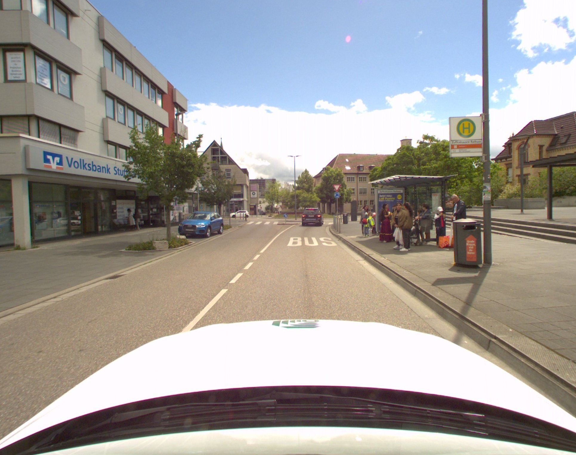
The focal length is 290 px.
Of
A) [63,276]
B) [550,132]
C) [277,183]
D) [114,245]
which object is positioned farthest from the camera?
[277,183]

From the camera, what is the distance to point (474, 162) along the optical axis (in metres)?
24.1

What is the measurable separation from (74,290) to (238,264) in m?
3.85

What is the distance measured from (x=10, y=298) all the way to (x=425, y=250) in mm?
10142

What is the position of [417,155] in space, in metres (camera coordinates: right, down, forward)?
(12.45, -6.83, 27.28)

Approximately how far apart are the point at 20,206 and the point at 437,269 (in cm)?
1489

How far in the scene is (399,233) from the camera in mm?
9590

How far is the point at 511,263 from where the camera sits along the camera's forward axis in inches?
255

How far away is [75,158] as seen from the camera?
13.7m

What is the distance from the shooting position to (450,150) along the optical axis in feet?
21.2

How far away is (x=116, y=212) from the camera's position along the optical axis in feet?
71.5

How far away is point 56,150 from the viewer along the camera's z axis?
1284 cm

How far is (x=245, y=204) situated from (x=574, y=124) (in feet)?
178

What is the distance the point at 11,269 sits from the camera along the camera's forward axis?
8326 mm

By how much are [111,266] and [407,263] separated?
8.44 metres

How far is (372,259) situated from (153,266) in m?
6.54

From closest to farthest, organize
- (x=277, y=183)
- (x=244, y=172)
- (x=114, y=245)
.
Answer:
(x=114, y=245) < (x=244, y=172) < (x=277, y=183)

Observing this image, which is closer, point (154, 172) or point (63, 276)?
point (63, 276)

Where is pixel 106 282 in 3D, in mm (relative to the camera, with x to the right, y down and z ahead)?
(-4220, 1255, 6884)

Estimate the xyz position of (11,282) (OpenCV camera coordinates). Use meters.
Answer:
(-6.48, 1.25, 6.95)

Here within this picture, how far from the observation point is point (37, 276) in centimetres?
743

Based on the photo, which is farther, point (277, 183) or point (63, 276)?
point (277, 183)

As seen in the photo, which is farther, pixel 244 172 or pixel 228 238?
pixel 244 172
